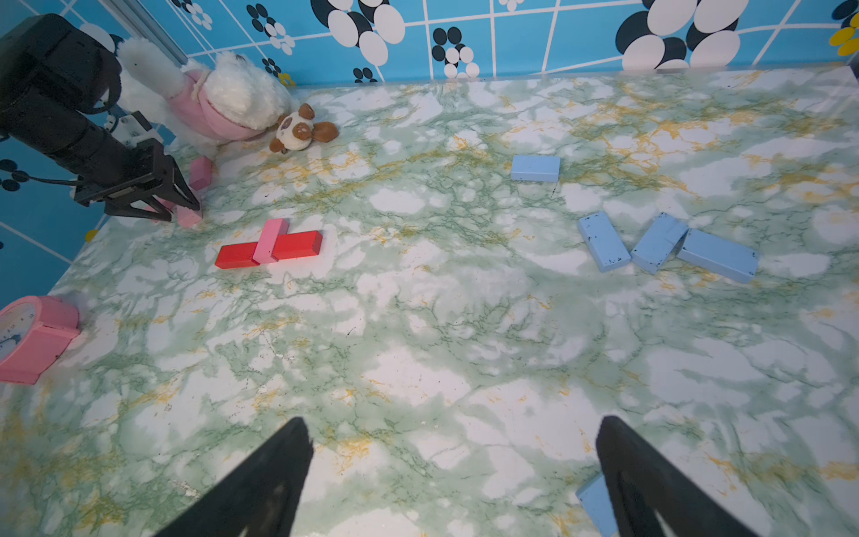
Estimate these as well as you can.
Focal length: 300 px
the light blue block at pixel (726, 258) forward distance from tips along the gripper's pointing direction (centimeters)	20.2
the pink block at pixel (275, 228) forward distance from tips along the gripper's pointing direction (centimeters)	33.4
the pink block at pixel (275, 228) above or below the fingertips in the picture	above
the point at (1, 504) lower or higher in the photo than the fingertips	lower
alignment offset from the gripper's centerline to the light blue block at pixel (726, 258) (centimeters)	right by 26.9 and down by 3.9
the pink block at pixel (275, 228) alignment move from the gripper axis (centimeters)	left by 24.4 and down by 6.0
